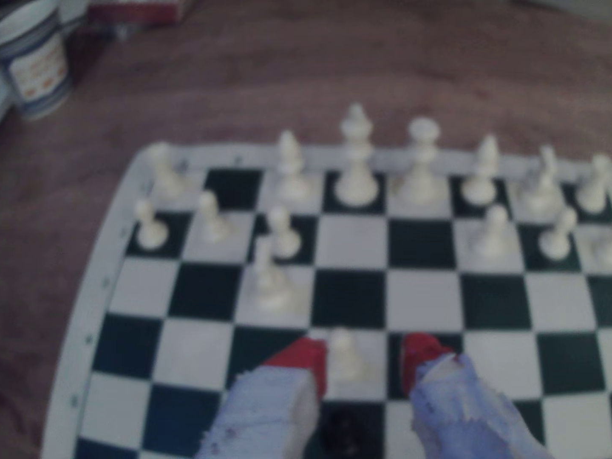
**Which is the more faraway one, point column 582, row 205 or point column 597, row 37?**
Point column 597, row 37.

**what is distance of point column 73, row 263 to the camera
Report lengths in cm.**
27.8 cm.

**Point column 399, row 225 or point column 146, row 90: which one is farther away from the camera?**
Point column 146, row 90.

